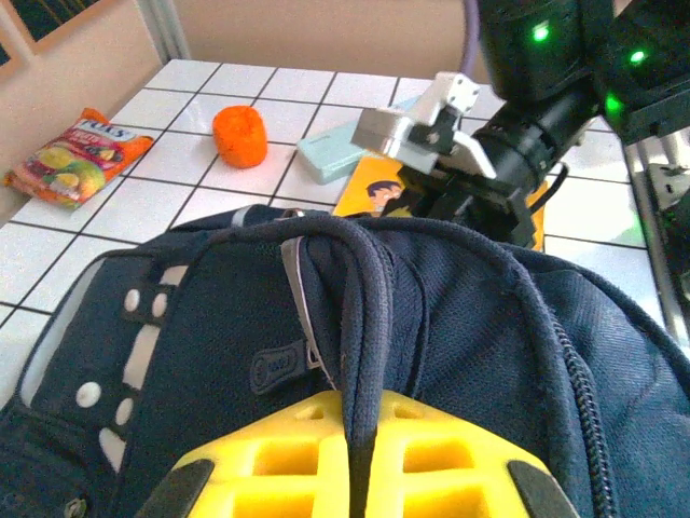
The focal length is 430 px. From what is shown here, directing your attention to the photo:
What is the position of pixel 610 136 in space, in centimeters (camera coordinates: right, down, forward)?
(34.1, -15.9, 53.8)

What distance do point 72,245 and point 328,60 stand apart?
0.490 metres

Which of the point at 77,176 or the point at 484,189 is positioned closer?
the point at 484,189

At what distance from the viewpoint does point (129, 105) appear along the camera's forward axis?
0.647 meters

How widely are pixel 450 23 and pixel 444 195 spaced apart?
493 mm

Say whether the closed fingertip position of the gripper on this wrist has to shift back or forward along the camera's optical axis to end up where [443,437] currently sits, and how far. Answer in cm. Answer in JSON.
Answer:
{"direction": "back", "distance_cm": 2.3}

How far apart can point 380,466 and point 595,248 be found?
44.5 centimetres

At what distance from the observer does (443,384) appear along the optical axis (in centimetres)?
9.9

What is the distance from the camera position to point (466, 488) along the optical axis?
5.8cm

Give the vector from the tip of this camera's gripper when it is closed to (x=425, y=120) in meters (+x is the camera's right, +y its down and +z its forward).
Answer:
(0.042, -0.109, 0.131)

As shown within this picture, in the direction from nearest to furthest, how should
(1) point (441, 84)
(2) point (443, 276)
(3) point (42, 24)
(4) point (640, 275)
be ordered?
(2) point (443, 276) < (1) point (441, 84) < (4) point (640, 275) < (3) point (42, 24)

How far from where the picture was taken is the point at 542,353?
0.094 metres

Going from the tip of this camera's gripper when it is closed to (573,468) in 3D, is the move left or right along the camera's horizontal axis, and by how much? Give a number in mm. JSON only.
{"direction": "right", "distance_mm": 44}

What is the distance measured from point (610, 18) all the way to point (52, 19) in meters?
0.649

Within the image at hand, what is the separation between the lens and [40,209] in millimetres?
508

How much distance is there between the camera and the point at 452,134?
23.7cm

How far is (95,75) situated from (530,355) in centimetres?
73.8

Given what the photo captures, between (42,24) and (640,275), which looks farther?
(42,24)

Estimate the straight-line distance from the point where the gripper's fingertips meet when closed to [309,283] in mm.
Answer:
34

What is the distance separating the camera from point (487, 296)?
10.8 centimetres

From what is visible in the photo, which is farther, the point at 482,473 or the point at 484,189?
the point at 484,189

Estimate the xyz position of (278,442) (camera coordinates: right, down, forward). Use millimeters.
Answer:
(-11, 30, 71)

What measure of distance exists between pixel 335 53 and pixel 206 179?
0.341m

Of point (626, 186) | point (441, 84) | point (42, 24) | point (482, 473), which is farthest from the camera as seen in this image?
point (42, 24)

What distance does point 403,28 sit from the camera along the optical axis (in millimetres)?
652

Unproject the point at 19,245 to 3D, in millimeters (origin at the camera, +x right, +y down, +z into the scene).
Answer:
(-362, -18, 473)

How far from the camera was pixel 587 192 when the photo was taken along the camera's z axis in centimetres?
47.8
